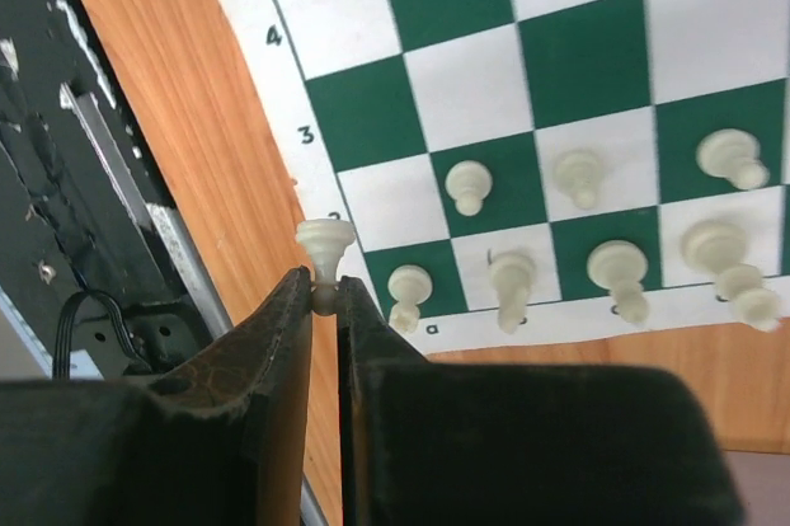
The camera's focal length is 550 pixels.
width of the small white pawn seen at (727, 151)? around 2.2cm
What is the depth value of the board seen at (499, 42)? around 17.5cm
